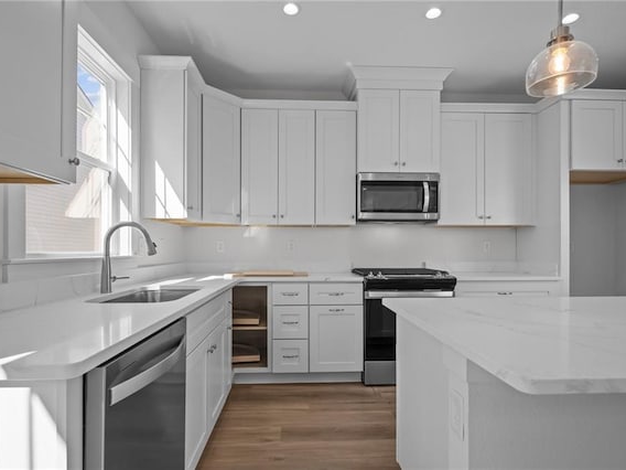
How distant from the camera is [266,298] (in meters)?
3.24

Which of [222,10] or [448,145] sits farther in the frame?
[448,145]

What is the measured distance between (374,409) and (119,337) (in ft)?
6.81

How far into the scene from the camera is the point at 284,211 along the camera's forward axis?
3.38 m

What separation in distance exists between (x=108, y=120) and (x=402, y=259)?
2777 millimetres

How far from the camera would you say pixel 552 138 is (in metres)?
3.27

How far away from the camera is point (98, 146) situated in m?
2.35

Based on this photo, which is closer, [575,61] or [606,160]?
[575,61]

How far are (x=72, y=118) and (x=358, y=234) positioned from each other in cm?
274

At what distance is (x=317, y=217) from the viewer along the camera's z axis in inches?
134

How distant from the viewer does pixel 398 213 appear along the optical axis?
334 cm

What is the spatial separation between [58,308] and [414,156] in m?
2.88

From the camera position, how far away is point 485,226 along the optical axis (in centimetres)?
373

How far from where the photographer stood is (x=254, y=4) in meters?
2.42

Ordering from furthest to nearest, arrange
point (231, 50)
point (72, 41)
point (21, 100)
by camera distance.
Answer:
point (231, 50) > point (72, 41) > point (21, 100)

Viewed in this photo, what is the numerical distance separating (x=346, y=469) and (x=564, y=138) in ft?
10.2

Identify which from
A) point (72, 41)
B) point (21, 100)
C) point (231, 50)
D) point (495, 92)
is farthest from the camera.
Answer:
point (495, 92)

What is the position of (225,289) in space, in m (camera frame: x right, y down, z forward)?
(-0.59, 0.37, 2.50)

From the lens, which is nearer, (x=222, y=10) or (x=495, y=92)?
(x=222, y=10)

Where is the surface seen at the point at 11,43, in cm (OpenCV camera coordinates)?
(-84, -53, 103)

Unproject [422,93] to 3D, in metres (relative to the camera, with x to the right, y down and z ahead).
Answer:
(0.98, -1.27, 3.34)

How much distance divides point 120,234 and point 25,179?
4.11 feet

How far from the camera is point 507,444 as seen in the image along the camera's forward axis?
1.02 meters
